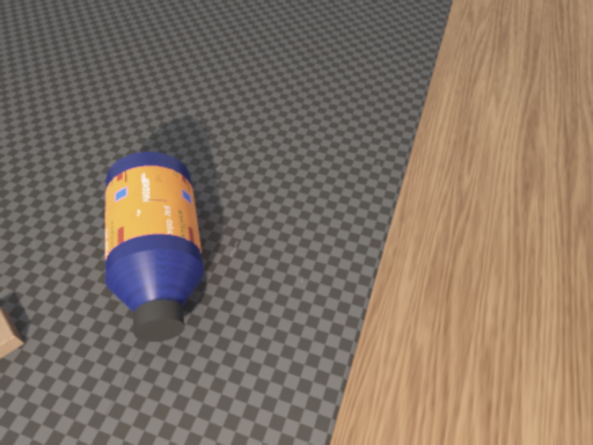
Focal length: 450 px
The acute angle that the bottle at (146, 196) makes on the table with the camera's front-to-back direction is 13°.
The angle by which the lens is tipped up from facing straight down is 37°.
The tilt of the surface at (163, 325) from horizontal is 89°.
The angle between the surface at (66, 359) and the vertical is 90°.
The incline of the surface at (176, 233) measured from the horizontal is 40°.
